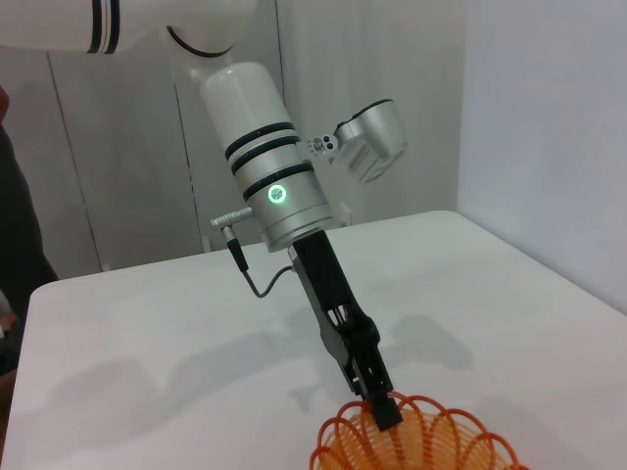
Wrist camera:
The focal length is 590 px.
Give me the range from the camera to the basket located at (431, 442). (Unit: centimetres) 42.8 centimetres
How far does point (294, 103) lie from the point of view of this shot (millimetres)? 2010 millimetres
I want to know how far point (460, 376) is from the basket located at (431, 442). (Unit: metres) 0.137 metres
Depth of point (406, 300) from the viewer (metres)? 0.680 metres
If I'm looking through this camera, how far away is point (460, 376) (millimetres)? 553 millimetres
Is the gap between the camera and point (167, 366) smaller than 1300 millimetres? Yes
